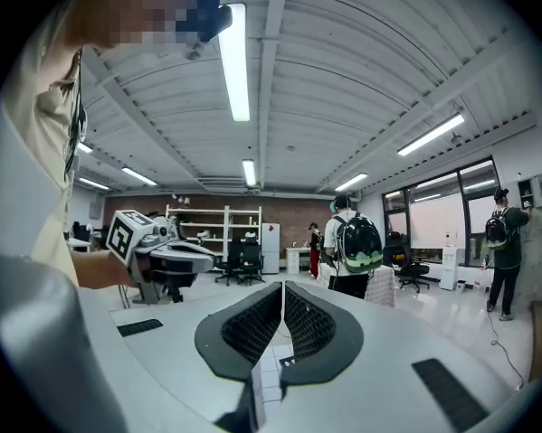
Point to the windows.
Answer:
(439, 218)

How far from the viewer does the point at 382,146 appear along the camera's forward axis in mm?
1768

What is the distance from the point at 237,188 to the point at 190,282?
4.400m

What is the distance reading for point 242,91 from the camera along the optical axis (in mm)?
1041

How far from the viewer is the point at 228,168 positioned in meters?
3.622

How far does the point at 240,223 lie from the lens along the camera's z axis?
465.5 cm

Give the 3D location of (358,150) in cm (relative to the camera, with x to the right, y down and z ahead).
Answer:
(178.6, -137.5, 233.2)

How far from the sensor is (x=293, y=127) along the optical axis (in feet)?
6.576

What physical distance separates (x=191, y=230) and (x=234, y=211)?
183.8 cm

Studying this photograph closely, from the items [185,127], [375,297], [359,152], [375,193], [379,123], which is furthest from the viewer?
[375,193]

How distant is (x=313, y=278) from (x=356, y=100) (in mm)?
3990

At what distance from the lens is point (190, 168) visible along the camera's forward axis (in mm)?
3397

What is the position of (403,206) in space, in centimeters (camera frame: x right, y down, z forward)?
(405.6, -31.1, 314.3)

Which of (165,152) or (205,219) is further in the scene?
(205,219)

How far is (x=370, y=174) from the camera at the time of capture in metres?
3.308

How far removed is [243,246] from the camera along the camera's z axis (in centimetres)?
372.1

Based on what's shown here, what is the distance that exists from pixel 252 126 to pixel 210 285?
3457 mm

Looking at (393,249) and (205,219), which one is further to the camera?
(205,219)
